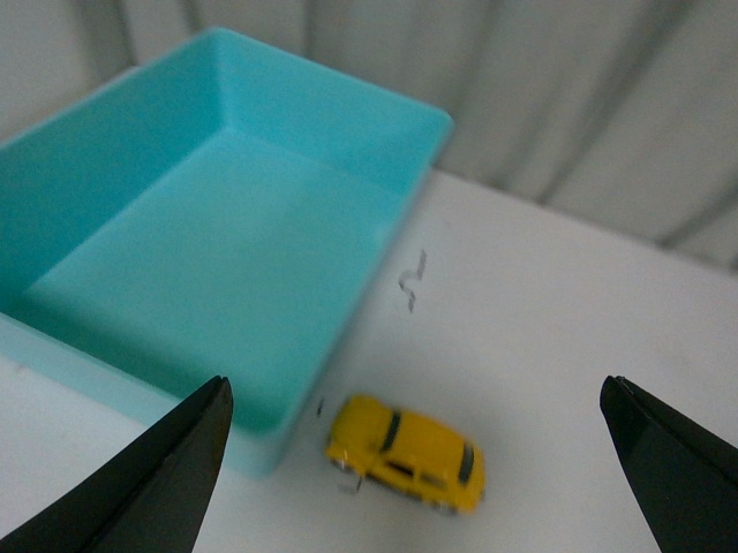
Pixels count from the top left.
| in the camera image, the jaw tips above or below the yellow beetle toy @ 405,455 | above |
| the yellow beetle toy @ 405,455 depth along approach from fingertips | 10.9 cm |
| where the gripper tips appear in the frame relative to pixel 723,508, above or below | above |
